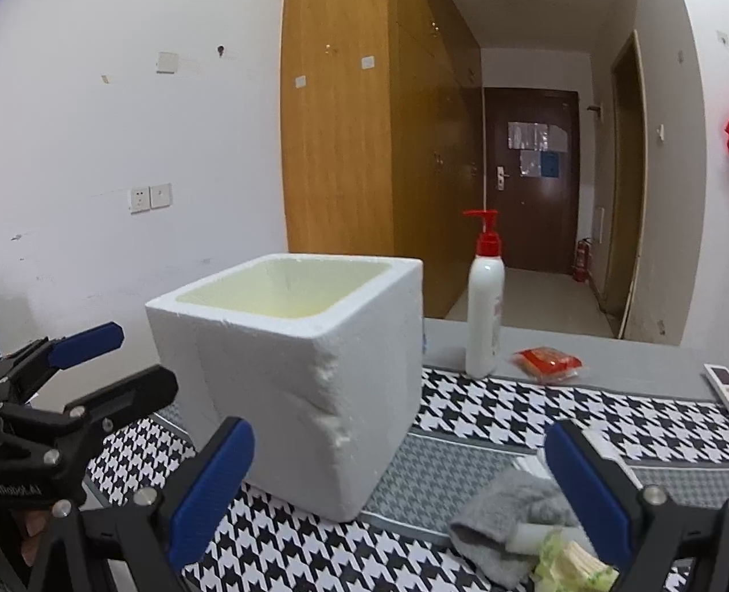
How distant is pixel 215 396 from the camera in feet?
0.759

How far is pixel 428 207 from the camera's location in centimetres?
190.6

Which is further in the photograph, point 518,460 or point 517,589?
point 518,460

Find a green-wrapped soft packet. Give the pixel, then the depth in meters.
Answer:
(570, 572), 0.126 meters

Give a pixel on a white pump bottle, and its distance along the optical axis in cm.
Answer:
(484, 308), 37.6 cm

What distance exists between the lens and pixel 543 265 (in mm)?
3508

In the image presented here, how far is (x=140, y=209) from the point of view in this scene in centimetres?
102.8

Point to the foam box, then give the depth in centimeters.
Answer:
[295,377], 18.8 centimeters

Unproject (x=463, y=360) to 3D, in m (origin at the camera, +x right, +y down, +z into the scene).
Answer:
(0.131, 0.086, 0.452)

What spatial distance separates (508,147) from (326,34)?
2640mm

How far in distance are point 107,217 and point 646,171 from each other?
97.51 inches

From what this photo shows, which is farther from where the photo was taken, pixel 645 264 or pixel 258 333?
pixel 645 264

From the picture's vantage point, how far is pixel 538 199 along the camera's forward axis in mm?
3327

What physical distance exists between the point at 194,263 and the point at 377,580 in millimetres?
1332

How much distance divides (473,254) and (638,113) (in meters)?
2.052

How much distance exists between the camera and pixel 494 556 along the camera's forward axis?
174mm

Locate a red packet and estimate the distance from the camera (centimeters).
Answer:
(548,362), 38.1 centimeters

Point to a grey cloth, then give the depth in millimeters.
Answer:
(513, 520), 189 millimeters

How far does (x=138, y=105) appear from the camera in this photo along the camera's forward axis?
0.912 meters

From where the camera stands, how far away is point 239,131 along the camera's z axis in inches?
53.70

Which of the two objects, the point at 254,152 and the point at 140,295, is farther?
the point at 254,152

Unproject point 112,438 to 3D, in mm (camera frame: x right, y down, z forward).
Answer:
(-309, 161, 315)
